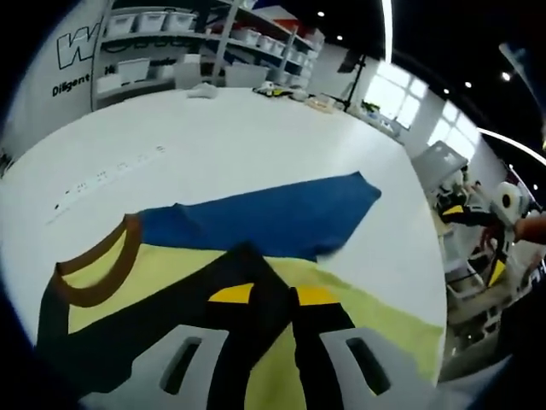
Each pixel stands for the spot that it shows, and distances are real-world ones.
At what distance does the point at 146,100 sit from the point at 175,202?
66.7cm

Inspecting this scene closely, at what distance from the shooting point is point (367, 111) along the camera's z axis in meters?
2.99

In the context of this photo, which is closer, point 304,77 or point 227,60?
point 227,60

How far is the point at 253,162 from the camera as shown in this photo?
0.31 m

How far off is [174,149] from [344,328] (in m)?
0.35

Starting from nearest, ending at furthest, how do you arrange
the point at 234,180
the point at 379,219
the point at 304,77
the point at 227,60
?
the point at 234,180
the point at 379,219
the point at 227,60
the point at 304,77

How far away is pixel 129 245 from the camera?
0.14 metres

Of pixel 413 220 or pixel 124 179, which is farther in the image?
pixel 413 220

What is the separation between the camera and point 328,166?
15.24 inches

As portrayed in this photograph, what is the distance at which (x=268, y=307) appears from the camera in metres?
0.14

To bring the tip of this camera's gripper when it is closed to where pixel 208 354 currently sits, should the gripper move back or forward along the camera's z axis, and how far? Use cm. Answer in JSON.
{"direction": "back", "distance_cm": 7.8}

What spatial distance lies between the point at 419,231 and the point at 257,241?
14.18 inches

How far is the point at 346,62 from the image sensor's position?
4.679 ft

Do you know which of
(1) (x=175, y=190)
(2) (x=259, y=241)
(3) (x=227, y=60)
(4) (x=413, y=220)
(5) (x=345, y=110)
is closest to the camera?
(2) (x=259, y=241)

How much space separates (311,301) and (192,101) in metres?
0.73

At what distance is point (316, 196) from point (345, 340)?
0.25 meters

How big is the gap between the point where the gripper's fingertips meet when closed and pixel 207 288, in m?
0.06

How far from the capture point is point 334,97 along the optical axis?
153.9 cm

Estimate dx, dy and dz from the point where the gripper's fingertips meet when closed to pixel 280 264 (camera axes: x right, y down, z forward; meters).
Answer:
(0.006, 0.008, 0.048)

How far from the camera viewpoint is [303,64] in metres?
3.16

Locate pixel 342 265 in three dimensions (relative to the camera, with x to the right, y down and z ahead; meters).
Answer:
(0.080, 0.073, 0.200)

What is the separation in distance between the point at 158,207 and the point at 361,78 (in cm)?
577.4

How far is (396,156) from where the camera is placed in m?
0.77

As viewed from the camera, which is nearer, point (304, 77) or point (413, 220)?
point (413, 220)

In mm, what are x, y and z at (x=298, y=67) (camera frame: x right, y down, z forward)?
(525, -3336, 3456)

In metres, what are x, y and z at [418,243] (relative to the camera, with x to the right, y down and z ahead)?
(0.286, 0.079, 0.277)

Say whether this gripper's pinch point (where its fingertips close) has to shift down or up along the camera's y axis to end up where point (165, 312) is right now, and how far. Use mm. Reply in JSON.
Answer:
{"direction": "down", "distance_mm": 37}
